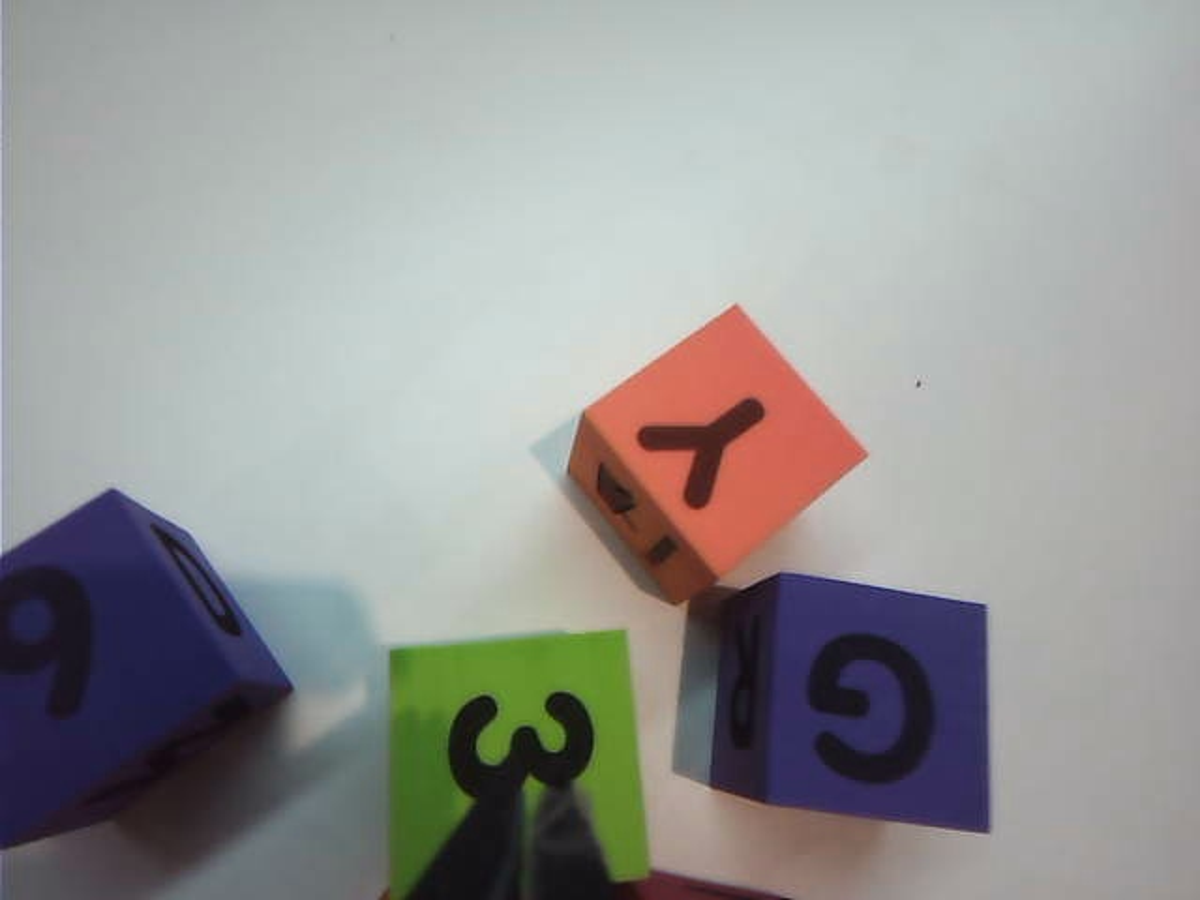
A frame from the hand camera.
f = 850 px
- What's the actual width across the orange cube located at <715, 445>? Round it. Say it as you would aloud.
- seven centimetres
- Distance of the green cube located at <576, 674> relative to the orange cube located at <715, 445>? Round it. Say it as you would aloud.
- six centimetres
